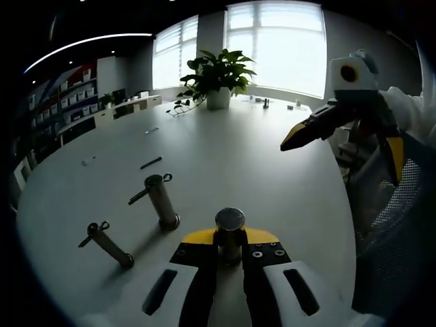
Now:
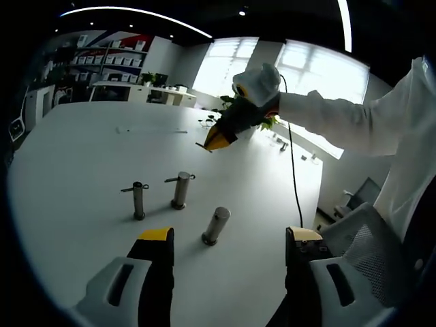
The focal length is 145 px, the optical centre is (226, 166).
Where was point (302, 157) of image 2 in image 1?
[289, 107]
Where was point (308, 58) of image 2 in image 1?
[255, 15]
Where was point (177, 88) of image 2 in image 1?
[139, 96]
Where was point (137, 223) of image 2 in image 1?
[128, 272]
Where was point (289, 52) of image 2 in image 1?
[234, 16]
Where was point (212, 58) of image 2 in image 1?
[161, 53]
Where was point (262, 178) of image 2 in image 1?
[260, 142]
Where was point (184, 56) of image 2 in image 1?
[133, 64]
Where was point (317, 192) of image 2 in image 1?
hidden
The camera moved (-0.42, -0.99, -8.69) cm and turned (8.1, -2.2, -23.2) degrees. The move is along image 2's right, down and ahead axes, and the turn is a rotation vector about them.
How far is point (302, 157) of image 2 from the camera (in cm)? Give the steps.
In image 1: (289, 107)
Lens distortion: too large to triangulate
Depth by eye ≈ 110.7 cm
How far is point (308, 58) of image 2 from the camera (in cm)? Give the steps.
In image 1: (255, 15)
Lens distortion: too large to triangulate
Depth by eye ≈ 178.0 cm
